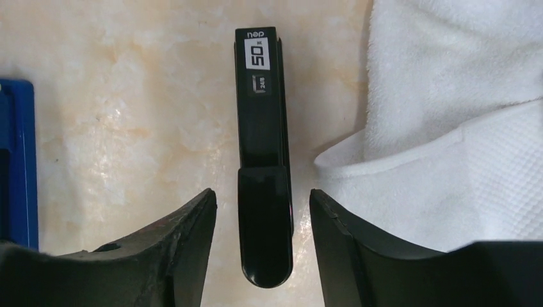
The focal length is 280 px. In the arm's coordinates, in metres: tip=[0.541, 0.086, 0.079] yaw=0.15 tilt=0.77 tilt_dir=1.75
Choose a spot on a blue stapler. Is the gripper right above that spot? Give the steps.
Blue stapler: at (17, 127)
Where the gripper would land: (264, 193)
Offset right in the picture ~ -0.175 m
Offset up in the picture ~ 0.034 m
Picture right, in the arm's axes = (cos(yaw), sin(yaw)) = (cos(0.15), sin(0.15)) = (0.989, 0.149)
Picture up, in the arm's axes = (-sin(yaw), cos(yaw)) = (-0.149, 0.989)
Move = offset right * picture right + offset up * picture up = -0.175 * (0.989, 0.149) + 0.034 * (-0.149, 0.989) = (-0.178, 0.008) m
New position = tip + move = (0.541, 0.086) + (-0.178, 0.008) = (0.363, 0.094) m
Length of the move = sqrt((-0.178)**2 + 0.008**2) = 0.178 m
Lined up (within 0.02 m)? 0.178 >= 0.02, so no
